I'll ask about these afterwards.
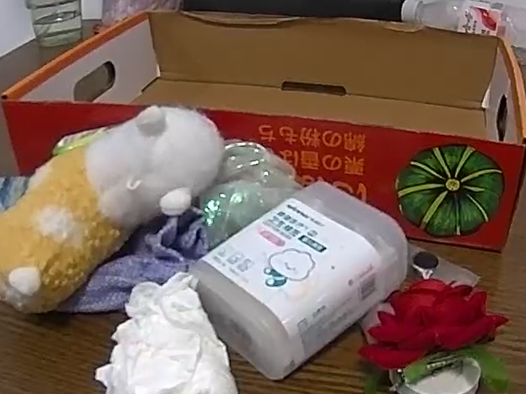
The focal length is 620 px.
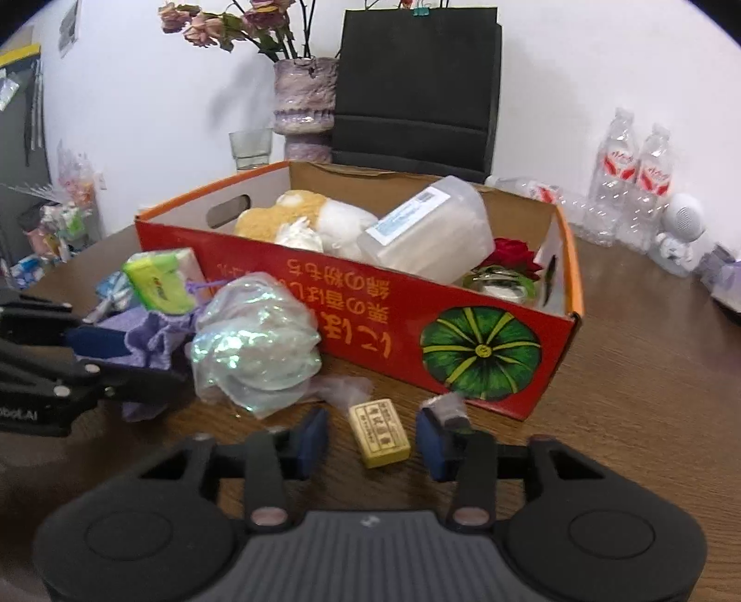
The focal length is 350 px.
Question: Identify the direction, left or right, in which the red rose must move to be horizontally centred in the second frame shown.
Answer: left

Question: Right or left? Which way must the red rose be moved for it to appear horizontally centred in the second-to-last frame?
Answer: left

